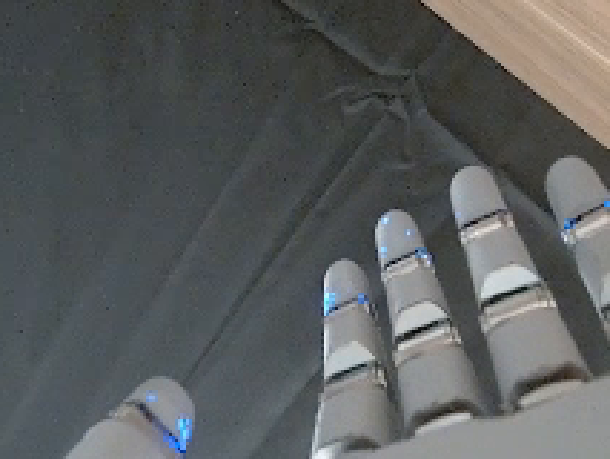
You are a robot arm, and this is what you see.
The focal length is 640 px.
| the spot at [388, 12] distance from viewpoint | 61.3 cm |
| depth of the spot at [339, 213] | 60.8 cm |
| depth at the spot at [247, 357] | 63.2 cm |
| the spot at [599, 50] depth (from camera) | 37.6 cm |
| camera depth of the spot at [164, 41] | 73.6 cm |
| depth of the spot at [187, 10] | 72.5 cm |
| estimated depth of the spot at [113, 360] | 70.8 cm |
| the spot at [187, 10]–the spot at [339, 213] distance | 28.7 cm |
